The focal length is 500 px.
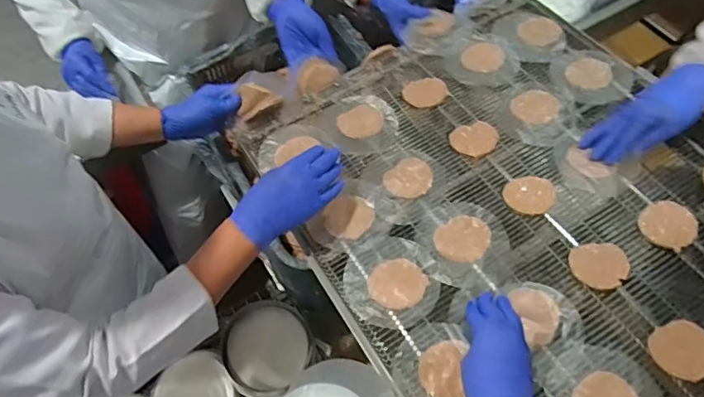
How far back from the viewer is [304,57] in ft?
2.774

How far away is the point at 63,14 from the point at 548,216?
944 millimetres

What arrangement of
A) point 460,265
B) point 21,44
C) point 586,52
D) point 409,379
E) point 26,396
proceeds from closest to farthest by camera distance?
point 26,396 < point 409,379 < point 460,265 < point 586,52 < point 21,44

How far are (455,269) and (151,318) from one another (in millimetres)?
377

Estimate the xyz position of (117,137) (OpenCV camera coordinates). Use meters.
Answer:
(-0.387, -0.100, 0.806)

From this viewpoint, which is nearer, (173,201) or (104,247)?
(104,247)

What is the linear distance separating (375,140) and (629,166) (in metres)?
0.367

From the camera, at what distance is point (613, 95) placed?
802mm

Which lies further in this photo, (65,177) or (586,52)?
(586,52)

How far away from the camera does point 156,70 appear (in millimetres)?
1033

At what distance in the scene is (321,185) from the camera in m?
0.643

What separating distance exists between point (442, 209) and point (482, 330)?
198 mm

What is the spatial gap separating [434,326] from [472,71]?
449 millimetres

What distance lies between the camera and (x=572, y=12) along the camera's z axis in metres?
1.210

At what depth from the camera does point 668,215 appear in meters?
0.682

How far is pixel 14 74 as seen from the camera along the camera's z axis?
120.0cm

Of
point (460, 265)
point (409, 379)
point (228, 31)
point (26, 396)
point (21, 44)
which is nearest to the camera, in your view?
point (26, 396)

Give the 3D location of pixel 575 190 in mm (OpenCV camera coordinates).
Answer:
(312, -12, 712)

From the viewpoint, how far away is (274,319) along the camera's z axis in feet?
2.707

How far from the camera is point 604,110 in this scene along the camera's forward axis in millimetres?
783

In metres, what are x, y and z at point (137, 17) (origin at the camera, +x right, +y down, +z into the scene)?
(-0.413, -0.347, 0.939)

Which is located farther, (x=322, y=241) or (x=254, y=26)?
(x=254, y=26)

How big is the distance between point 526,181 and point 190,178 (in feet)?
2.366
